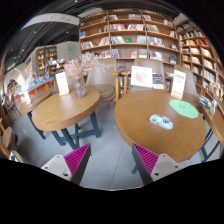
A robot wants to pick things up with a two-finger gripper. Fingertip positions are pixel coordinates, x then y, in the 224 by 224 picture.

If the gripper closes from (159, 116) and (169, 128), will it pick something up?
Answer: No

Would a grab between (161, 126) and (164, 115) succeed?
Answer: Yes

